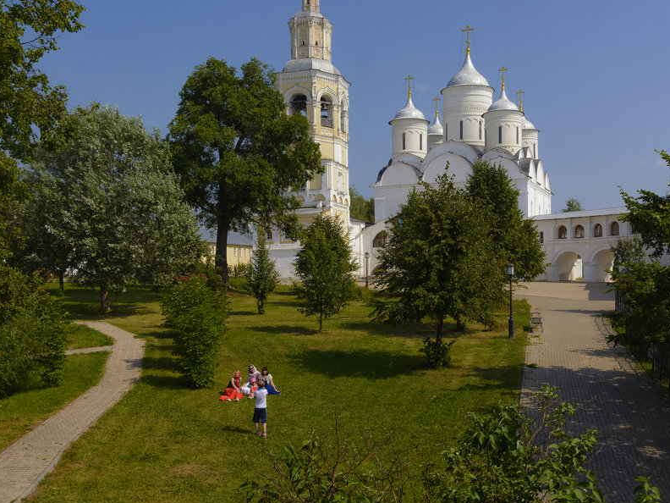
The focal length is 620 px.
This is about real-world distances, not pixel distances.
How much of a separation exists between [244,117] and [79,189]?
9.69 m

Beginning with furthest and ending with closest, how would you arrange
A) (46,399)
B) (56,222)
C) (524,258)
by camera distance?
1. (524,258)
2. (56,222)
3. (46,399)

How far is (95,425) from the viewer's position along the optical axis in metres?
13.2

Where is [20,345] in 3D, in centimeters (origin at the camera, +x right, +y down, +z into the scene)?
(-702, 210, 1469)

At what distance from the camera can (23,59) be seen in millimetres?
11406

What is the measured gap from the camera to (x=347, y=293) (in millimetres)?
23176

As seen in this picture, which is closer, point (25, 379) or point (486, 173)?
point (25, 379)

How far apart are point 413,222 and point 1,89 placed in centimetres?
1070

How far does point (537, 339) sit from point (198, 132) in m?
17.2

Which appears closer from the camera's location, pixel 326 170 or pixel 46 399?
pixel 46 399

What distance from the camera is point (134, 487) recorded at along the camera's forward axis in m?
10.2

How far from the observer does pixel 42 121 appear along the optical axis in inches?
471

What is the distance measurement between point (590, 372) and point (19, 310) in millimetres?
13957

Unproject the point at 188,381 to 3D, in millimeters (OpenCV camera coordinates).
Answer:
(-3733, 3314, 16494)

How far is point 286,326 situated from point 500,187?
13065 mm

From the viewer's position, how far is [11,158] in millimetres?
11886

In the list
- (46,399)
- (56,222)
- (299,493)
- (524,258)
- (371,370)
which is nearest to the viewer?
(299,493)

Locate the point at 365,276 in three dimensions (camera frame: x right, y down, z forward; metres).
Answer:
(2.48, 1.98, 50.29)

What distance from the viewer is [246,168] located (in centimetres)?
2868

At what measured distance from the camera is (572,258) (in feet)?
167

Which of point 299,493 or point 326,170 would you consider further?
point 326,170

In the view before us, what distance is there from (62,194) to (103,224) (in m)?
2.23

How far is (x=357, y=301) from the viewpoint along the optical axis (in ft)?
108
